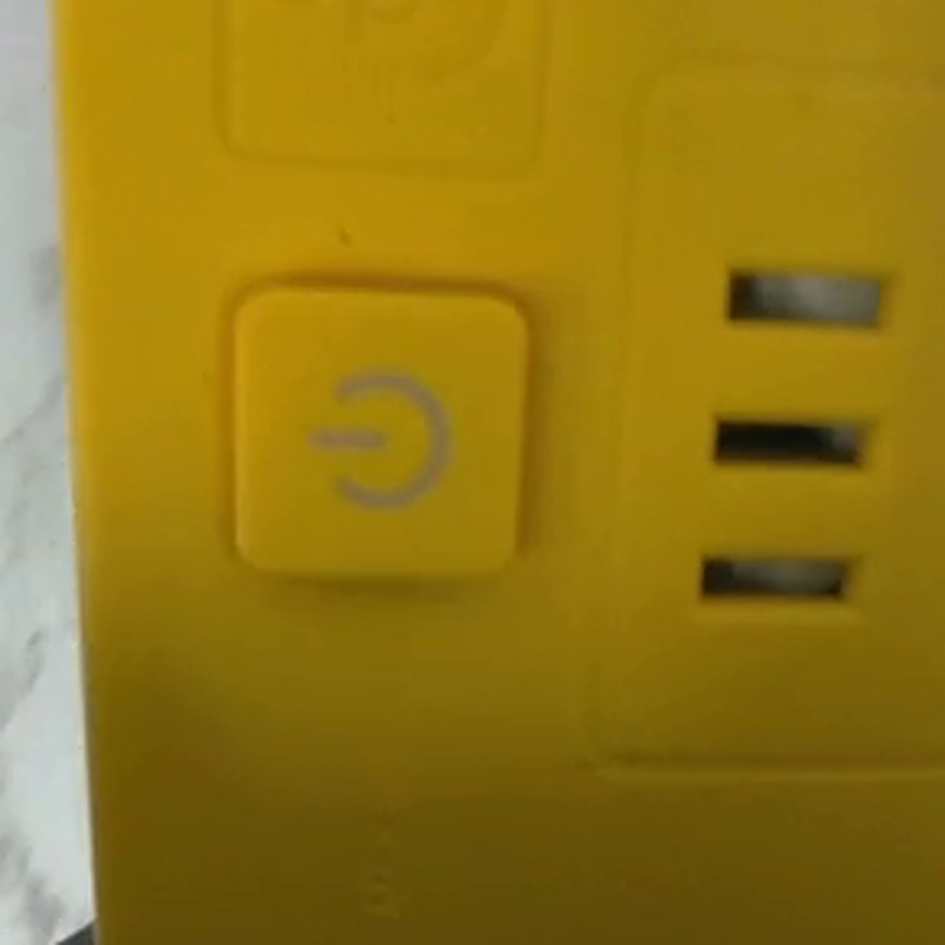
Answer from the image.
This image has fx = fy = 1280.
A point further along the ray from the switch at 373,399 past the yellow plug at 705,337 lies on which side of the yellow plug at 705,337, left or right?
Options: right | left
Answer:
right
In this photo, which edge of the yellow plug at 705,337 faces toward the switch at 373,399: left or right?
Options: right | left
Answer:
left
